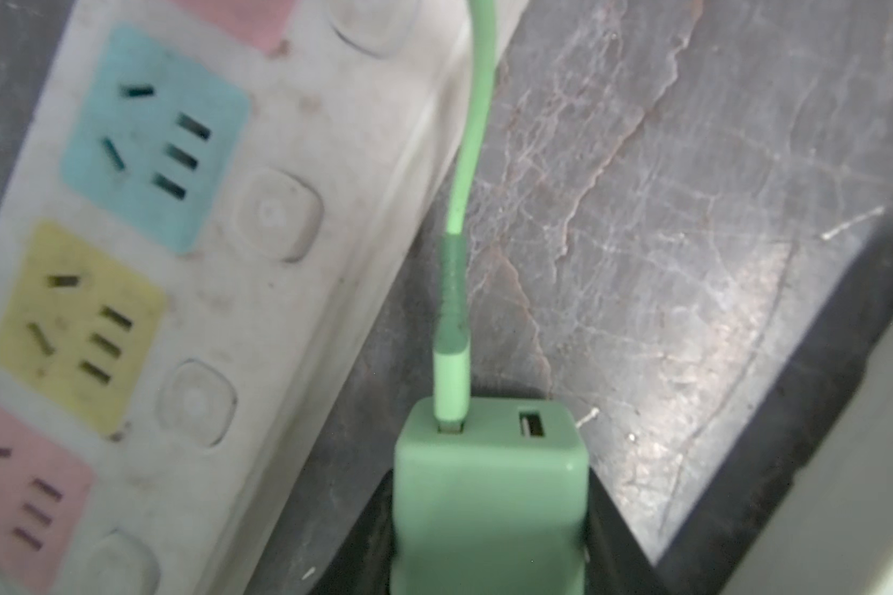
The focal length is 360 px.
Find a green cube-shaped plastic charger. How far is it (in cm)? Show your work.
Pixel: (490, 493)
Opposite edges: (392, 494), (587, 501)
Apparent size = √((587 − 392)² + (501 − 494)²) = 195 px
Real size ≈ 3.9 cm
Distance = focal length × real size ÷ apparent size = 360 × 3.9 ÷ 195 = 7.2 cm
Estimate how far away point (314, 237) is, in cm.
7.1
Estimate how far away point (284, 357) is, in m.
0.073
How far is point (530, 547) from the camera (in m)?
0.072
